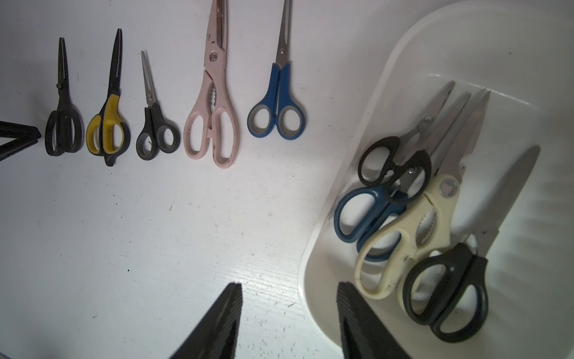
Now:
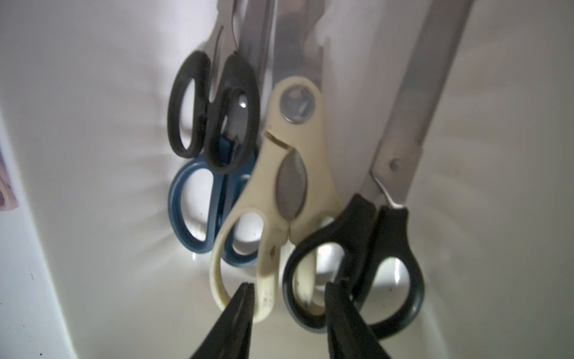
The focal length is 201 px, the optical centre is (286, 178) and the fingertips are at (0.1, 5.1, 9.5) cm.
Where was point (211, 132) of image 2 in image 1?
[392, 179]
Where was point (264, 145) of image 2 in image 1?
[423, 200]
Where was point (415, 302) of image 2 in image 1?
[482, 318]
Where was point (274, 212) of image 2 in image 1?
[414, 237]
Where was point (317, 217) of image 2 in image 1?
[435, 249]
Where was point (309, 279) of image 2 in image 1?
[416, 285]
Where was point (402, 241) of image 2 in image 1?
[481, 277]
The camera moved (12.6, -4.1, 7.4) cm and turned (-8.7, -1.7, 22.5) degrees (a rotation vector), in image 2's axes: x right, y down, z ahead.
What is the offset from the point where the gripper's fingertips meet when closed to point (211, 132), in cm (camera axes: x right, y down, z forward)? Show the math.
Same point in image 1: (392, 179)
Lens distortion: small
Without the rotation = (392, 179) rotated by (8.7, 1.7, -22.5) degrees = (388, 105)
Disparity in x = 388 - 211 = 177 px
Pixels from centre = 388 - 286 = 102 px
Depth = (focal length * move right - pixels from centre * move ahead) / disparity = (201 * 12.6 - 102 * 7.4) / 177 = (2532.6 - 754.8) / 177 = 1777.8 / 177 = 10.0 cm
Right of the camera ~ -3.8 cm
Down from the camera ~ -2.1 cm
From the fingertips = (right, down, depth) - fingertips = (-3.8, -2.1, 10.0) - (0.1, 5.1, 9.5) = (-3.9, -7.2, 0.5) cm
Would closing now pinch that exact spot? no
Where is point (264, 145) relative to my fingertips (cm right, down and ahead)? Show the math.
Same point in image 1: (423, 200)
Lens distortion: small
Without the rotation = (423, 200) rotated by (8.7, 1.7, -22.5) degrees = (426, 113)
Disparity in x = 426 - 264 = 162 px
Pixels from centre = 426 - 286 = 140 px
Depth = (focal length * move right - pixels from centre * move ahead) / disparity = (201 * 12.6 - 140 * 7.4) / 162 = (2532.6 - 1036) / 162 = 1496.6 / 162 = 9.2 cm
Right of the camera = (x - centre x) * depth / focal length = (264 - 286) * 9.2 / 201 = -1.0 cm
Down from the camera = (y - centre y) * depth / focal length = (145 - 178) * 9.2 / 201 = -1.5 cm
From the fingertips = (right, down, depth) - fingertips = (-1.0, -1.5, 9.2) - (0.1, 5.1, 9.5) = (-1.1, -6.6, -0.3) cm
Would closing now pinch that exact spot? no
